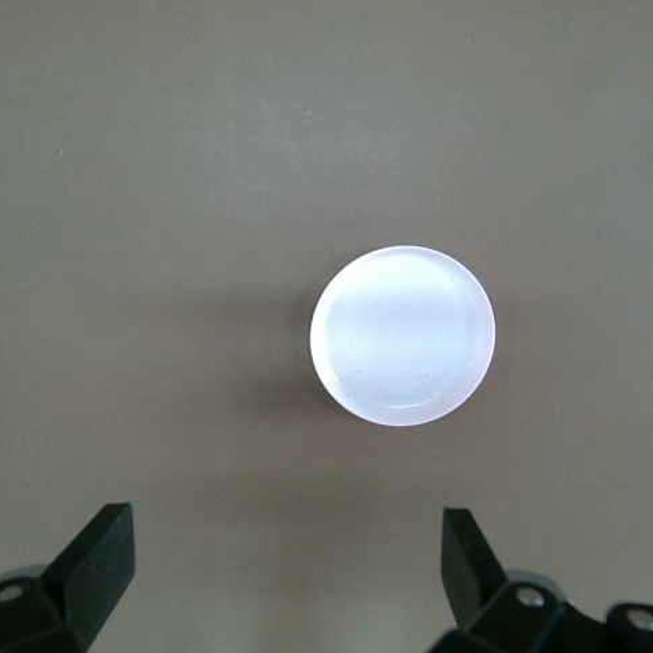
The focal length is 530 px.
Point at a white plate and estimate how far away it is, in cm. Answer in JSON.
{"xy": [403, 325], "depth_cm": 53.6}
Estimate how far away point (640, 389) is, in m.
0.557
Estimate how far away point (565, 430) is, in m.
0.565
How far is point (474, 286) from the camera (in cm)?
51.8
